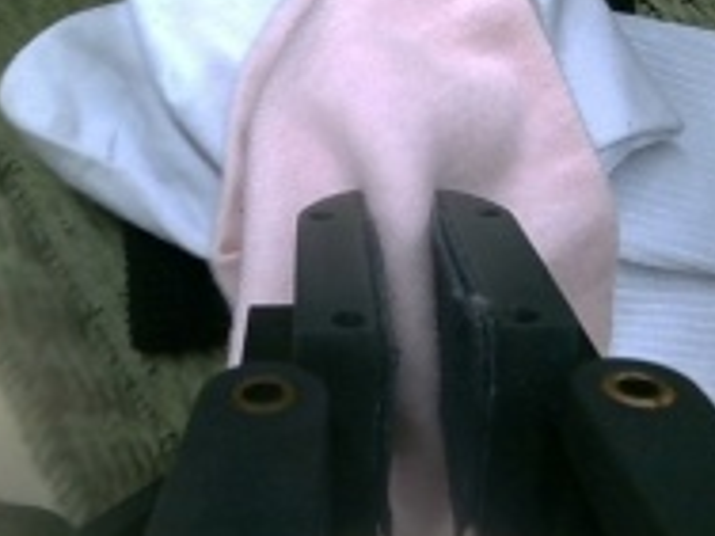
1. Tell me: the spot at <347, 518> or the spot at <188, 264>, which is nearer the camera?
The spot at <347, 518>.
2. So how far away from us is the spot at <138, 355> in this picture? Round it.
24 cm.
3. Which sits in front relative to the camera, the spot at <560, 507> or the spot at <108, 446>?
The spot at <560, 507>.
4. Which is the more distant of the spot at <560, 104> and the spot at <203, 191>?
The spot at <203, 191>.
